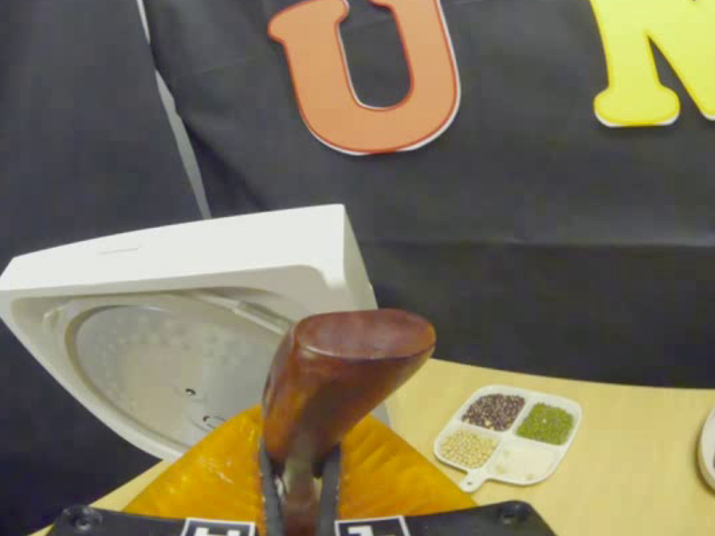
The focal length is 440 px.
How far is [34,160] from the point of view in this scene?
62.5cm

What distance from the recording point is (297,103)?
669 millimetres

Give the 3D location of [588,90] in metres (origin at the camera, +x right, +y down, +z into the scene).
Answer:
(0.314, -0.250, 0.462)

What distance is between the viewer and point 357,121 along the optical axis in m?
0.634

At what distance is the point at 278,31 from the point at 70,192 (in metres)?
0.509

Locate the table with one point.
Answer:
[637, 521]

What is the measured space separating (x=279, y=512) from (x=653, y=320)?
2.082ft

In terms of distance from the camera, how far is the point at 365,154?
0.655m

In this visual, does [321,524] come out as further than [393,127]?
No

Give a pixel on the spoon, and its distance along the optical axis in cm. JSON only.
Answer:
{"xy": [332, 386], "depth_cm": 8.2}

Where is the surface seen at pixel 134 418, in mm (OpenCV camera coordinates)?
(-138, 114, 235)

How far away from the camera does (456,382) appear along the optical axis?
60.8 cm

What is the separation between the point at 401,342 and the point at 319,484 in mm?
54

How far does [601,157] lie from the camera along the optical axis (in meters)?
0.491

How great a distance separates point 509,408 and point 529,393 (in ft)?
0.129

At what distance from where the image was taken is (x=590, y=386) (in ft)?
1.720

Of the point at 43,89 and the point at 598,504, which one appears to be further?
the point at 43,89

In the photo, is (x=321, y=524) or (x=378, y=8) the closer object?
(x=321, y=524)

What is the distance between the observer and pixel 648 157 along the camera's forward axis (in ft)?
1.494
